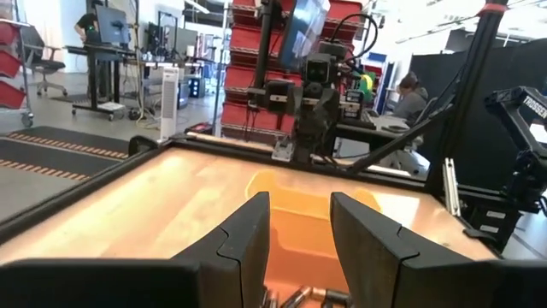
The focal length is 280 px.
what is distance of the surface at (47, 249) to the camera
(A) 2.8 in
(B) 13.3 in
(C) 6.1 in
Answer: B
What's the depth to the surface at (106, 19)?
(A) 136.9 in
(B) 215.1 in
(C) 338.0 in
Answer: A
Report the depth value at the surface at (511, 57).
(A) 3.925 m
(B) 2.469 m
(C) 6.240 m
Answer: B
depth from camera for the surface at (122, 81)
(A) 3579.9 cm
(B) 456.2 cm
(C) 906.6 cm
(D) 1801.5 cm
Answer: B
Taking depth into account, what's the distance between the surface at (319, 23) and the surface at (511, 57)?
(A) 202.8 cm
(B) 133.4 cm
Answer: A
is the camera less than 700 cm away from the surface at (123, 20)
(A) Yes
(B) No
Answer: A
